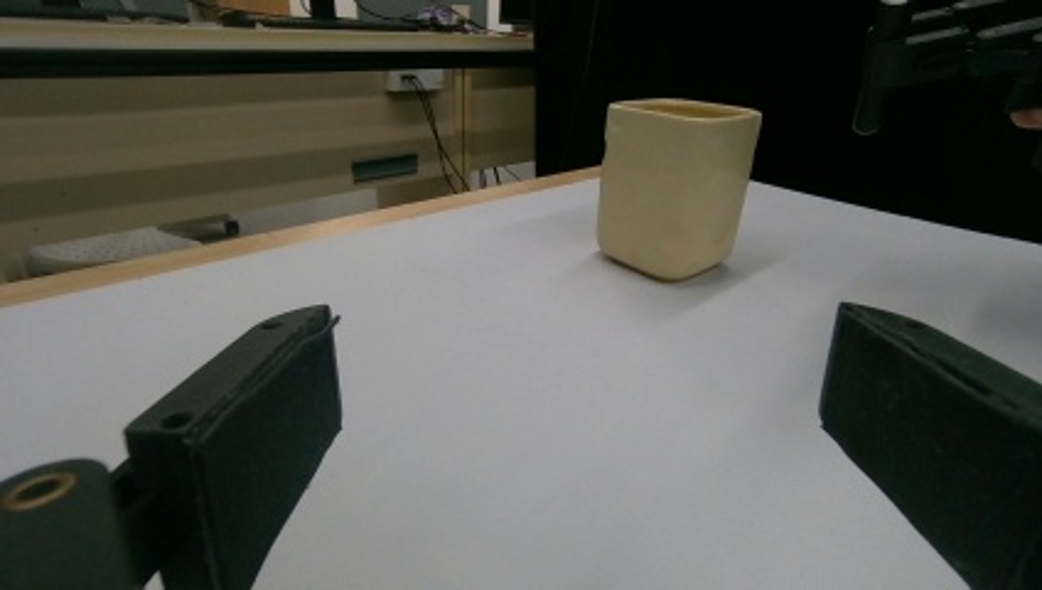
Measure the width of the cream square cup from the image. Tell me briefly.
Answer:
The true width of the cream square cup is 3.7 inches.
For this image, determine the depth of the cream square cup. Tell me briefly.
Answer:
Along the camera's viewing axis, the cream square cup is 12.8 inches out.
